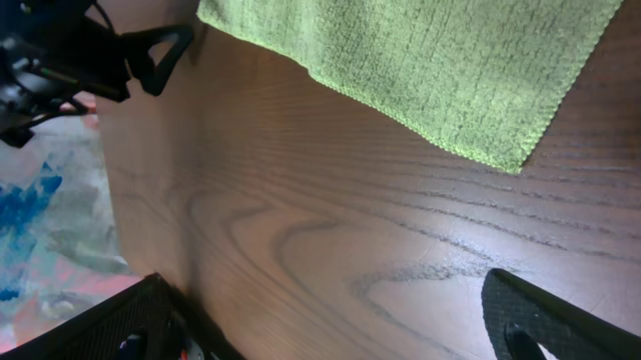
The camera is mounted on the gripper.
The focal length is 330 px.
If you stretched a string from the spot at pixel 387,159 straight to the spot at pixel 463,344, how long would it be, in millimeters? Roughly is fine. Approximately 107 mm.
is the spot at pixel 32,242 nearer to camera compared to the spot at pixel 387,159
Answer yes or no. no
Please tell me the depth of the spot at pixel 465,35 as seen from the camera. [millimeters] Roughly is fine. The spot at pixel 465,35 sits about 144 mm away.
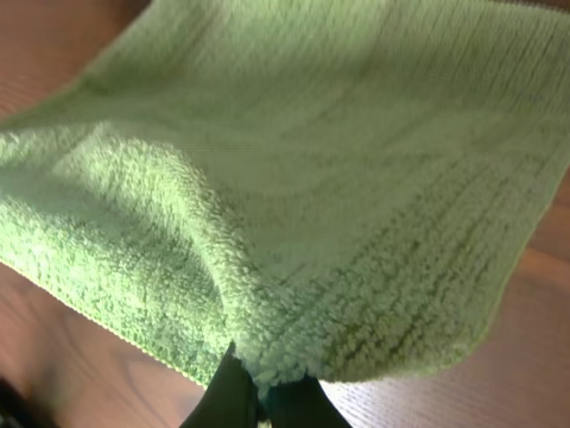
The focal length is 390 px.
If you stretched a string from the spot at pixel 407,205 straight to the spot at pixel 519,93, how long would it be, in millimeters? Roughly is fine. Approximately 114 mm.
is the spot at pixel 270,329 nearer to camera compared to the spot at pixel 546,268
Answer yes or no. yes
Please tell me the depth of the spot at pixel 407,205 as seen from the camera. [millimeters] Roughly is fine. The spot at pixel 407,205 sits about 170 mm away.
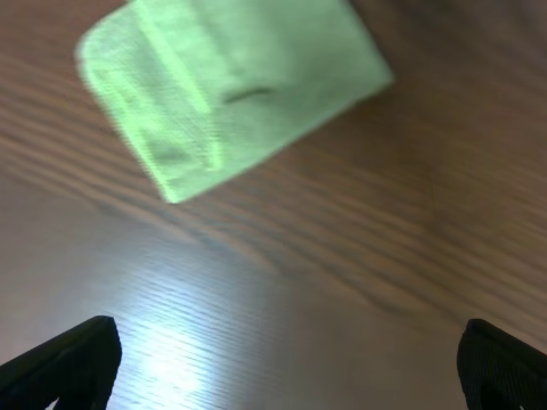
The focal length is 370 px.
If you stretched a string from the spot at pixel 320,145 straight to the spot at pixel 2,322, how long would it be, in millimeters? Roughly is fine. Approximately 259 mm.
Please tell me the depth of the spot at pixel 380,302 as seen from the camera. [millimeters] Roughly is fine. The spot at pixel 380,302 sits about 273 mm away.
